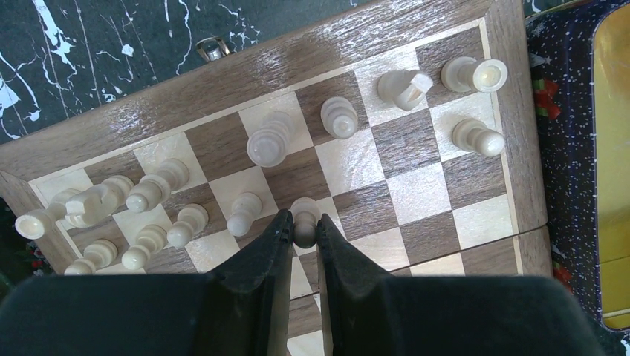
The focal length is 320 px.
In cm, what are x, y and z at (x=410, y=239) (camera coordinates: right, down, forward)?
(5.9, 3.4, 18.6)

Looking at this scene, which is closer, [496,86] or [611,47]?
[496,86]

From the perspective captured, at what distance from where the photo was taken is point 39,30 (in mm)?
172

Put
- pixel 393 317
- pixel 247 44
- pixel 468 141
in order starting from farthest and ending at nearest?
pixel 247 44, pixel 468 141, pixel 393 317

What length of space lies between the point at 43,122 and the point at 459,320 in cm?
23.9

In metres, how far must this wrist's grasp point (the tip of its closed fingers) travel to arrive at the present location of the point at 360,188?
0.042

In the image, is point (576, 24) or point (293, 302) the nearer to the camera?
point (576, 24)

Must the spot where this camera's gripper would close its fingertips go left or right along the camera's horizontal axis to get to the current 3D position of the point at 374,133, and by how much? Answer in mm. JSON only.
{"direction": "right", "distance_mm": 36}

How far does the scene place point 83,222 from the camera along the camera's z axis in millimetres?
142

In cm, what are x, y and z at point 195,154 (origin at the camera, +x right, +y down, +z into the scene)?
(-6.0, -1.4, 17.0)

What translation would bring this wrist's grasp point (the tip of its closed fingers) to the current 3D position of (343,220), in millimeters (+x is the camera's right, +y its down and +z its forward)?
(22, 5, 33)

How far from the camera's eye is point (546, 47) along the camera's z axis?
5.64 inches

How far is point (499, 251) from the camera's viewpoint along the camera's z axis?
0.188 meters

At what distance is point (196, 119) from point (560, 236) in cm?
20.8

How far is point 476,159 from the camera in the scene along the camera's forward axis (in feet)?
0.557

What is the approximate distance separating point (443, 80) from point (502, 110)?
0.119ft

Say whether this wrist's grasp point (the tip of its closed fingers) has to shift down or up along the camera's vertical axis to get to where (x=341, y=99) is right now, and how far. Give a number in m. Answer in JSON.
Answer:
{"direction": "up", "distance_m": 0.056}

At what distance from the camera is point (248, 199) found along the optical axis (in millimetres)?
175

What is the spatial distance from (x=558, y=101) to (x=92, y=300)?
0.606ft

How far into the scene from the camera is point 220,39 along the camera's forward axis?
0.162 metres

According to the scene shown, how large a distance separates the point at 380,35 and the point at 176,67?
111 millimetres

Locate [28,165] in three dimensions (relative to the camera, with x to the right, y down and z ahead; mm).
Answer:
(-152, -9, 172)

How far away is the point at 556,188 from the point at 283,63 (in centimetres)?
15.6

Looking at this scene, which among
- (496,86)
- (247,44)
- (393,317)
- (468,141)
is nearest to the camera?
(393,317)

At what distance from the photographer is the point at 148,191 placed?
0.452ft

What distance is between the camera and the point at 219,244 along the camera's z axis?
0.187 metres
